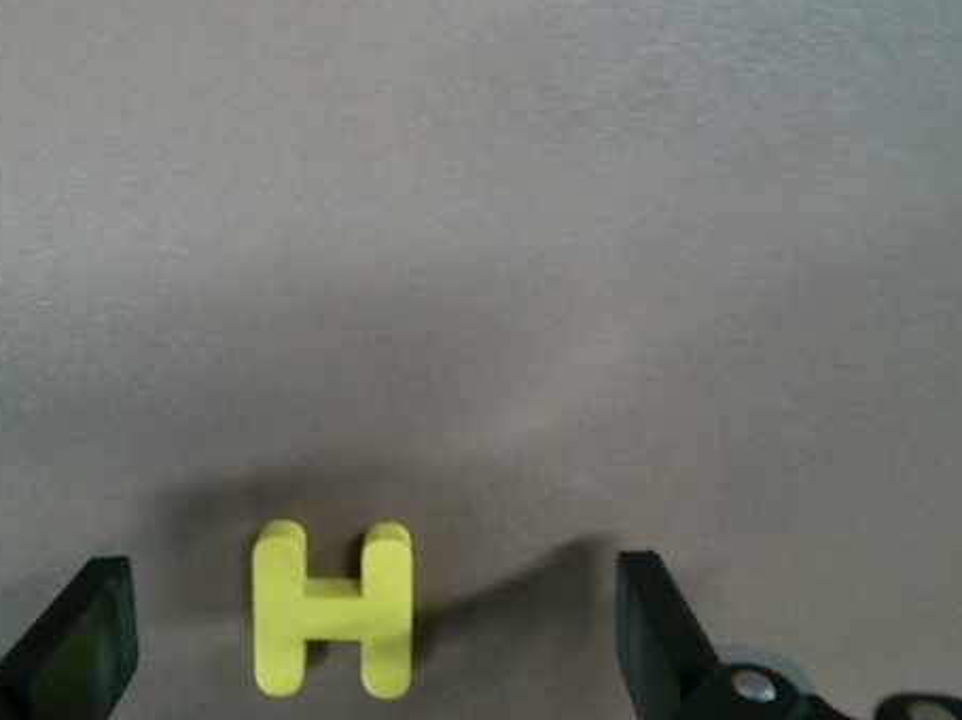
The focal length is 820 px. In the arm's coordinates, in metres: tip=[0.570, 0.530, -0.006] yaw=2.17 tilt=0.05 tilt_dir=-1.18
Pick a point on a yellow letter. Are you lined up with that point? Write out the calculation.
Yellow letter: pixel (295, 610)
Spot straight below the gripper: (376, 564)
Offset right in the picture ≈ -0.013 m
Offset up in the picture ≈ -0.002 m
Picture right, in the arm's axes = (cos(yaw), sin(yaw)) = (cos(2.17), sin(2.17)) = (-0.564, 0.826)
Picture up, in the arm's axes = (-sin(yaw), cos(yaw)) = (-0.826, -0.564)
Move = offset right * picture right + offset up * picture up = -0.013 * (-0.564, 0.826) + (-0.002) * (-0.826, -0.564) = (0.009, -0.010) m
New position = tip + move = (0.570, 0.530) + (0.009, -0.010) = (0.579, 0.520) m
Distance to move = sqrt(0.009^2 + (-0.010)^2) = 0.013 m
Lined up (within 0.02 m)? 0.013 < 0.02, so yes
